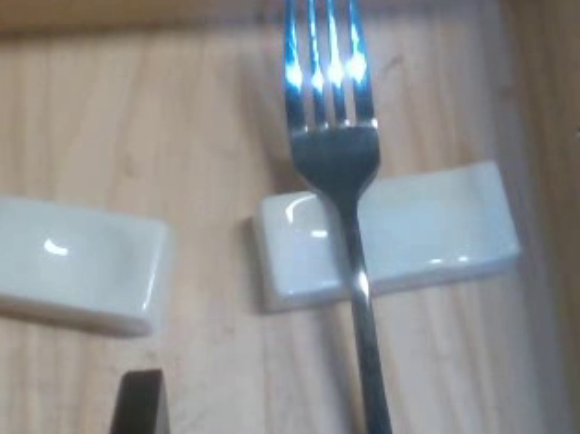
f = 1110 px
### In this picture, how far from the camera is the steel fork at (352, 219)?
About 33.8 centimetres.

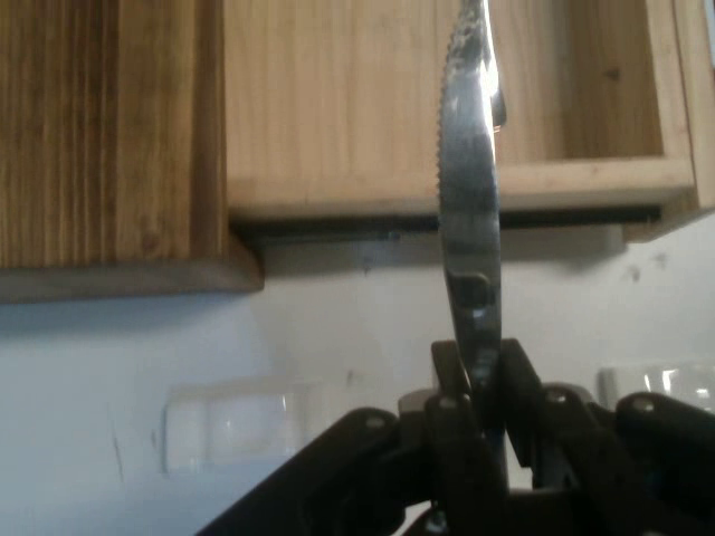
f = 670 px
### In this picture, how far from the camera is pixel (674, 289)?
About 44.3 centimetres.

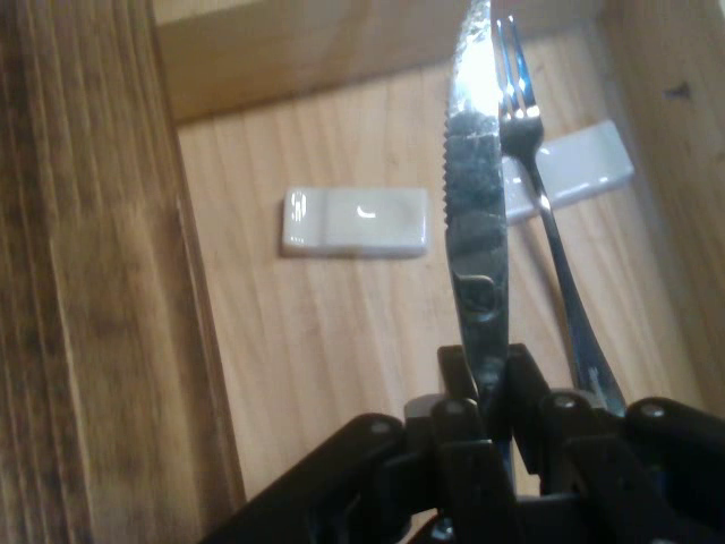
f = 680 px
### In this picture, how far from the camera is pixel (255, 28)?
About 32.3 centimetres.

